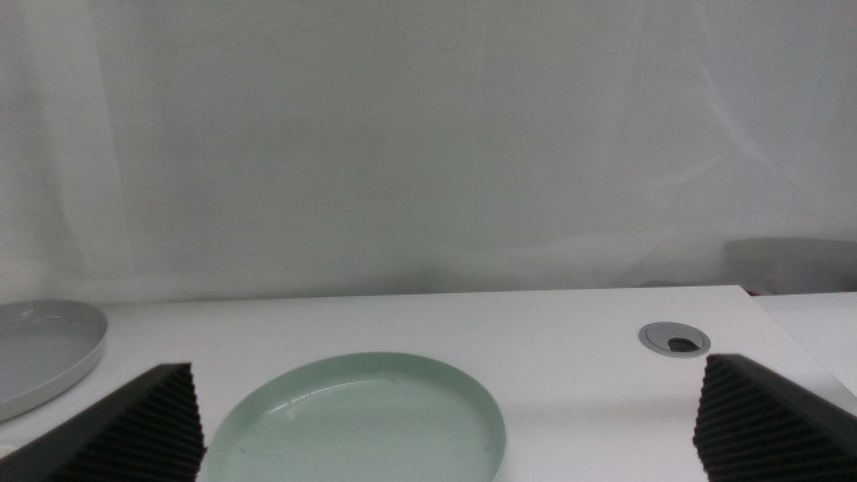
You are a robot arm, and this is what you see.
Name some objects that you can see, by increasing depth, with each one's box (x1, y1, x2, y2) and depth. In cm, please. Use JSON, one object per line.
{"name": "green plate", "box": [204, 353, 506, 482], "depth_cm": 42.7}
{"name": "gray plate", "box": [0, 300, 107, 420], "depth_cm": 53.7}

